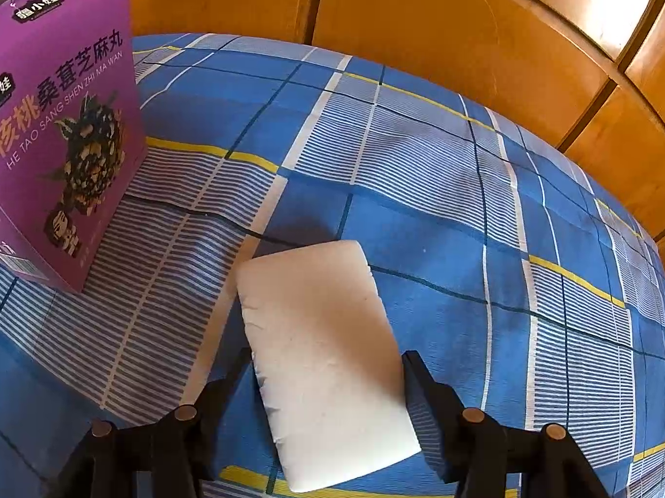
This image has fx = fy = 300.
| the white foam block_width | 2.2 inches |
| the white foam block z-depth | 4.5 inches |
| the blue plaid cloth range from camera | 7.9 inches |
